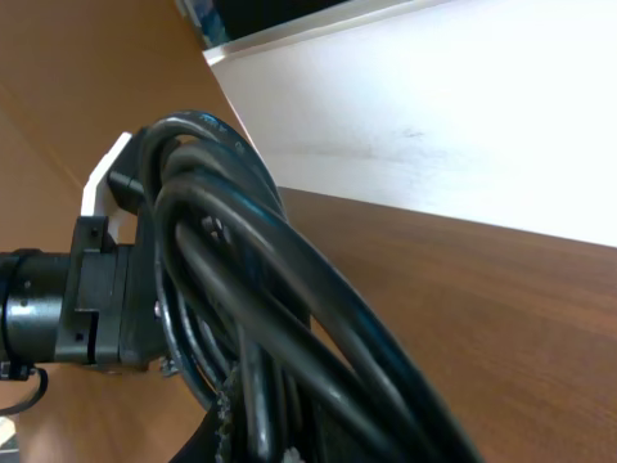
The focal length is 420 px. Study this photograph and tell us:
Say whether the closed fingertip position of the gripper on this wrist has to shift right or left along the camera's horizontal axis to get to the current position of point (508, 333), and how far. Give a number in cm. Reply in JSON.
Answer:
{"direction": "right", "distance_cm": 26.0}

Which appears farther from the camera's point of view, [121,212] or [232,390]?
[121,212]

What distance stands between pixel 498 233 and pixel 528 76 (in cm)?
26.1

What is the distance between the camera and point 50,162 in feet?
2.647

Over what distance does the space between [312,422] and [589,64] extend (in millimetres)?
548

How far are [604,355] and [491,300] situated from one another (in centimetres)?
14.4

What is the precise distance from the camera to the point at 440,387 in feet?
1.718

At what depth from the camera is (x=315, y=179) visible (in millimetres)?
1011

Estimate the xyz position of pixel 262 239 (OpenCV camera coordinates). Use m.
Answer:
(-0.008, 0.001, 0.069)

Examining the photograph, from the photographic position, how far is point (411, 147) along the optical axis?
0.725 metres

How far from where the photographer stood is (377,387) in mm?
62

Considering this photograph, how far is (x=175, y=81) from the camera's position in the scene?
94.9cm

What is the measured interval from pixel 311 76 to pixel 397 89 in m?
0.194

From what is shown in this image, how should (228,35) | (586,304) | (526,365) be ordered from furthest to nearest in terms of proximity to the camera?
(228,35) → (586,304) → (526,365)

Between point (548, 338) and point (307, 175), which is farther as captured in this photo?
point (307, 175)

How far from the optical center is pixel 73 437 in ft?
2.302

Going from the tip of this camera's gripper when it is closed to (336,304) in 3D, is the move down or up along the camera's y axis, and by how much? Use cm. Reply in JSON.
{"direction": "up", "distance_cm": 2.3}

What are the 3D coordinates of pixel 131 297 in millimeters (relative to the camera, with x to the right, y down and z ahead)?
(-76, 29, 175)

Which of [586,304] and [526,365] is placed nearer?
[526,365]

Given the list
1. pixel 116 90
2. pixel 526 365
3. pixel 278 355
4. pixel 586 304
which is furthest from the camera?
pixel 116 90

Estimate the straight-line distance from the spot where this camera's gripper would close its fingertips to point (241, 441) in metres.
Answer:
0.036

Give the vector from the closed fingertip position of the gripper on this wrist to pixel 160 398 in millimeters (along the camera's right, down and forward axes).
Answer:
(-247, 249, 600)

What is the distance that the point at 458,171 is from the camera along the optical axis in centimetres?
69.2

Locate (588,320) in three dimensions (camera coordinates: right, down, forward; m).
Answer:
(0.336, 0.107, 0.519)

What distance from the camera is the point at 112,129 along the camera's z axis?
2.871 ft

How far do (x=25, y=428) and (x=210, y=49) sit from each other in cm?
91.5

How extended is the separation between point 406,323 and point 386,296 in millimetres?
69
